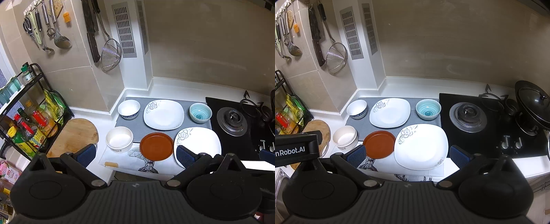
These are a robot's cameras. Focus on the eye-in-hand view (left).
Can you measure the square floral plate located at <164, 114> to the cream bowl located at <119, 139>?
~261 millimetres.
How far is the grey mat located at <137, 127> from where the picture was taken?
~620 millimetres.
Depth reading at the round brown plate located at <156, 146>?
~533 millimetres.
